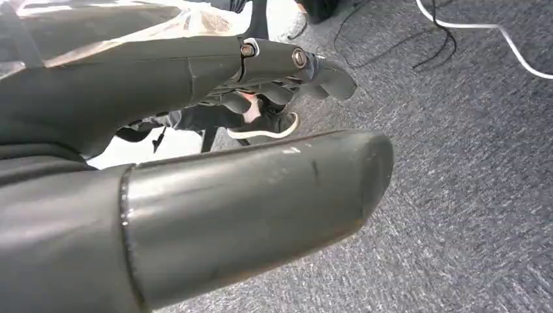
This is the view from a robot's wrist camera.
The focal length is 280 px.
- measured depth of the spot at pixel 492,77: 58.6 cm
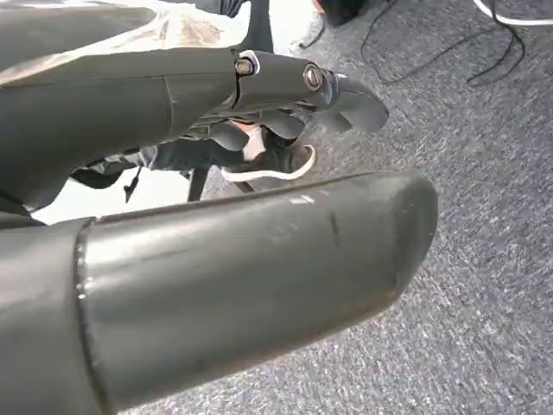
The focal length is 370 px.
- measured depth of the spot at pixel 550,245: 48.6 cm
